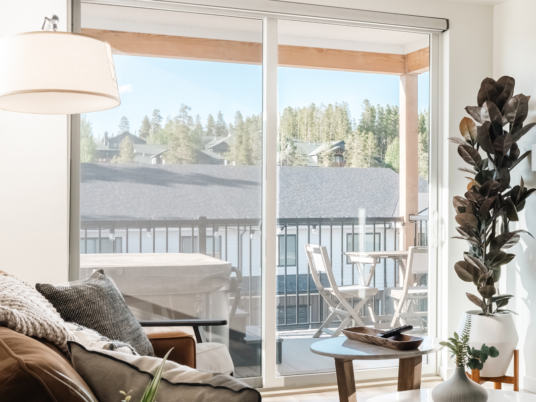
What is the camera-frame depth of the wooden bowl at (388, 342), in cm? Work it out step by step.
Edge pixels: (342, 330), (420, 345)
Real span across the view ≈ 31.0 cm
Apparent span = √((420 - 342)² + (345 - 330)²) = 79 px
Focal length ≈ 750 px
Distance from the camera = focal length · real span / apparent span = 750 · 31.0 / 79 = 294.3 cm
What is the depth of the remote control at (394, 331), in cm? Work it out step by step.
Edge pixels: (378, 336), (412, 326)
Real span across the view ≈ 13.9 cm
Apparent span = √((412 - 378)² + (336 - 326)²) = 35 px
Distance from the camera = focal length · real span / apparent span = 750 · 13.9 / 35 = 297.9 cm
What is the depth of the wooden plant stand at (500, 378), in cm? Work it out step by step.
Edge pixels: (471, 370), (519, 370)
Real span across the view ≈ 27.3 cm
Apparent span = 519 - 471 = 48 px
Distance from the camera = focal length · real span / apparent span = 750 · 27.3 / 48 = 426.6 cm
